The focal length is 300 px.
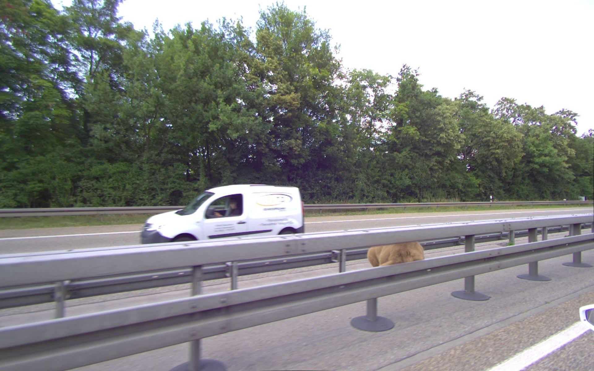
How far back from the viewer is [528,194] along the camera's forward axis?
3885 centimetres

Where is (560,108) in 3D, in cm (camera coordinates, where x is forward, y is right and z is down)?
(4626, 3970, -1164)

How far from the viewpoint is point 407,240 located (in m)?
3.81

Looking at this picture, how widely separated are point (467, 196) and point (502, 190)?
9.59m

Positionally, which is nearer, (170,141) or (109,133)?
(109,133)

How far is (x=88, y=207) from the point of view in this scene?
13384 mm

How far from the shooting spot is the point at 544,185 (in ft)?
133

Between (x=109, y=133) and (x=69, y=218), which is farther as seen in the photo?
(x=109, y=133)

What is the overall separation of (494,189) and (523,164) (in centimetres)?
642

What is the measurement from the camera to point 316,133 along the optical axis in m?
20.6

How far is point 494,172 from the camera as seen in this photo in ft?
114

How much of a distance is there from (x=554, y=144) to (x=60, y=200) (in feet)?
177

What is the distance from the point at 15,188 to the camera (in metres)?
14.1

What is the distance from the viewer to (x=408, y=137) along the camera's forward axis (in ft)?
100

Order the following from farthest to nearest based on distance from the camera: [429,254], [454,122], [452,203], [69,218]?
[454,122], [452,203], [69,218], [429,254]

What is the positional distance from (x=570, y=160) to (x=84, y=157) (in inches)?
2239

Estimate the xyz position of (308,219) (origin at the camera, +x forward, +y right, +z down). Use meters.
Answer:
(8.64, 0.27, 0.88)

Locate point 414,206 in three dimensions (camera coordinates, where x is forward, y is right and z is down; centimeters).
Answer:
(2559, 969, 147)

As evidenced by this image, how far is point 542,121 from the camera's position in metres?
40.4

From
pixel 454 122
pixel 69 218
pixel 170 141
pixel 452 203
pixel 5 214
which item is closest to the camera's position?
pixel 5 214

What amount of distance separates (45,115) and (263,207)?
16.3 metres

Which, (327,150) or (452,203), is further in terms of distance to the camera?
(452,203)

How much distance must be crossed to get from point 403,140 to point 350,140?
8.12m
